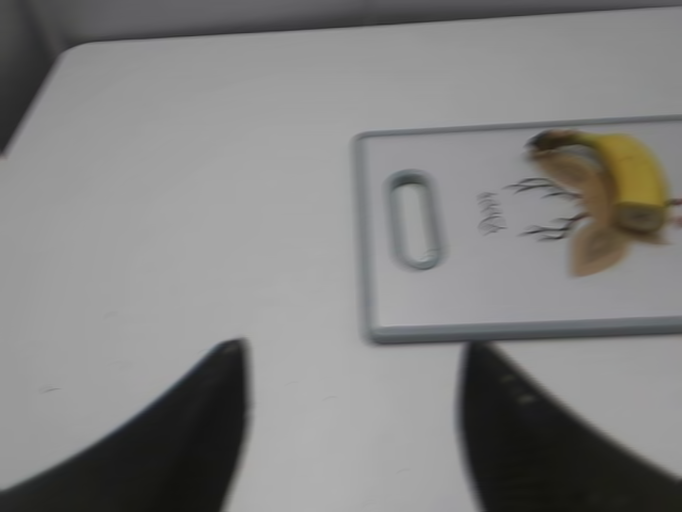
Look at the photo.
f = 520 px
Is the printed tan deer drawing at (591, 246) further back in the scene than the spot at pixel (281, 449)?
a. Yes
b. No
a.
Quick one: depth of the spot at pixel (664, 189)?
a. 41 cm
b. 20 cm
a.
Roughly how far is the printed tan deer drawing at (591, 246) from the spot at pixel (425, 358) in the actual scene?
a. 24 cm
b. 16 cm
b.
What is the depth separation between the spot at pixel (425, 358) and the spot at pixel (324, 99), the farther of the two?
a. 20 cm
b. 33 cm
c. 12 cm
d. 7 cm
a.
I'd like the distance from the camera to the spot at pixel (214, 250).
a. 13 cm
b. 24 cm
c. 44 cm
c.
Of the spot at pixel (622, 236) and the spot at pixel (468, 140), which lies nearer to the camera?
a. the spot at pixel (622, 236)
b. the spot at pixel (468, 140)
a.
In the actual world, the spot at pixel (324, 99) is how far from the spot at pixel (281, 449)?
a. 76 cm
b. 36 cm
b.
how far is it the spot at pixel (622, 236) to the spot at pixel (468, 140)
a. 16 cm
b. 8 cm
a.
